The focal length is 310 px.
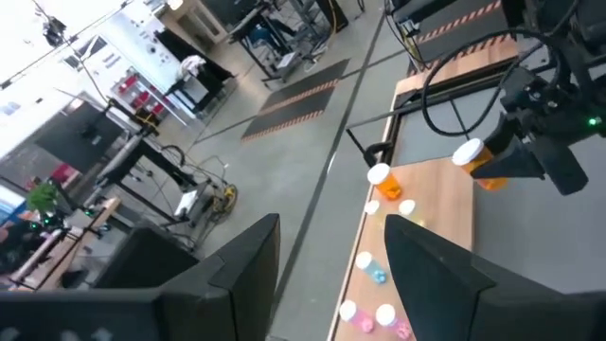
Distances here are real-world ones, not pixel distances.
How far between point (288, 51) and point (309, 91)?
1155mm

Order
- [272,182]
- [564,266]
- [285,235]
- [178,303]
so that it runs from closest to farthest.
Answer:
[178,303] < [564,266] < [285,235] < [272,182]

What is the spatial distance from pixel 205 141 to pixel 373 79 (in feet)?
10.06

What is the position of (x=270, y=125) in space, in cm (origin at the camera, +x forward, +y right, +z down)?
(364.0, -41.7, -57.4)

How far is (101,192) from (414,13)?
3079 mm

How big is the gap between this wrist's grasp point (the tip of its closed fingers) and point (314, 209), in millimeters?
2035

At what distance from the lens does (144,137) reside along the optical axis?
3.01 meters

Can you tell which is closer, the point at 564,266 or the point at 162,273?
the point at 564,266

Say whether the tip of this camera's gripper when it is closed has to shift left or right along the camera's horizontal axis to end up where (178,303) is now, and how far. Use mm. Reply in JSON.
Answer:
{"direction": "left", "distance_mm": 27}

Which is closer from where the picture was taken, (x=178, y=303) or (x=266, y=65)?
(x=178, y=303)

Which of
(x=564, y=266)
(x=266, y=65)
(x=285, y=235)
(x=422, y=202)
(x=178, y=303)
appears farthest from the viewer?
(x=266, y=65)

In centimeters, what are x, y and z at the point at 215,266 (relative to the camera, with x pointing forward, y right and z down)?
(6.8, -2.0, 2.0)

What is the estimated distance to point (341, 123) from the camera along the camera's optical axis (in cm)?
266.9

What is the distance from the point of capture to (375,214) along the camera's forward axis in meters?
0.59

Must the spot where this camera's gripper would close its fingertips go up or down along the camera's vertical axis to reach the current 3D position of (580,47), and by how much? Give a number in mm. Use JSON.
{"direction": "up", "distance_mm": 162}

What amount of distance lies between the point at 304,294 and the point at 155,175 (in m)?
2.98

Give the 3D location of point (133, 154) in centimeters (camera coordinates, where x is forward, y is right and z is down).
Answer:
(301.6, -169.7, -19.0)

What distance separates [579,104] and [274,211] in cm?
219.2

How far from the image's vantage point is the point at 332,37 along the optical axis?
14.621ft

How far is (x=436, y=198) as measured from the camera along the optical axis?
1.773 feet

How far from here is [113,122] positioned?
2.94 metres

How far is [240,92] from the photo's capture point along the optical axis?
5445mm

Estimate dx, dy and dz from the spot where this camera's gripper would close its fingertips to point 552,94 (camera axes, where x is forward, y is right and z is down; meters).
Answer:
(0.225, 0.262, -0.107)

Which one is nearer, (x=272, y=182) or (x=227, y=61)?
(x=272, y=182)

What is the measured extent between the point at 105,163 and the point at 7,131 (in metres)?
2.03

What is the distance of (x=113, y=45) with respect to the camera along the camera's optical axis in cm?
452.5

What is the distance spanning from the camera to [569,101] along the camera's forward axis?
1.110ft
